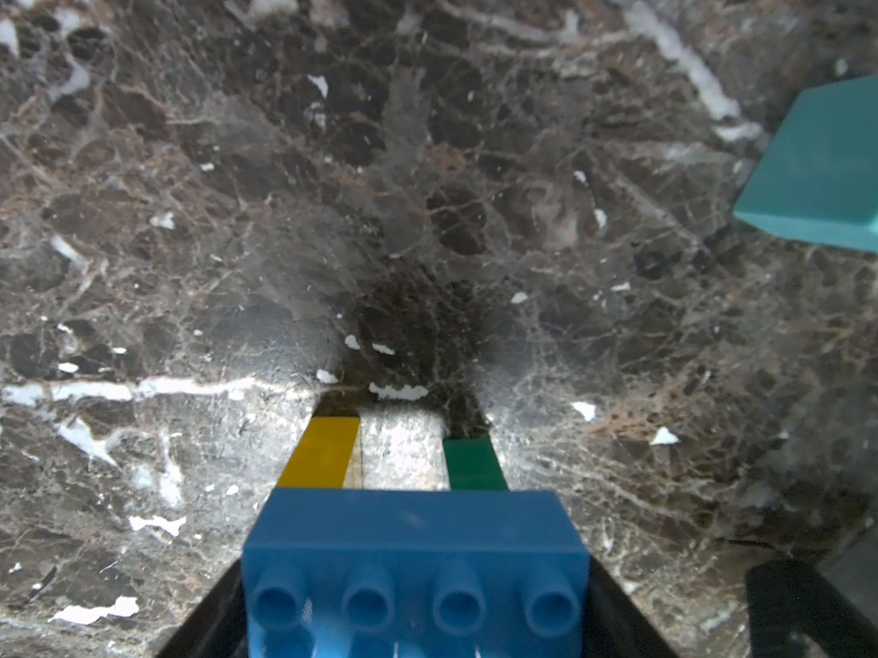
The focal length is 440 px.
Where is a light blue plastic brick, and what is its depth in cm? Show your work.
Location: (416, 596)
Opposite edges: (246, 601), (581, 605)
Apparent span = sqrt((581 - 246)^2 + (605 - 601)^2) = 335 px
Actual span: about 5.8 cm
Distance from the camera = focal length * actual span / apparent span = 440 * 5.8 / 335 = 7.6 cm
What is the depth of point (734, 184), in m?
0.119
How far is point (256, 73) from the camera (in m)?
0.109
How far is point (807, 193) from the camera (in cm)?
10.0
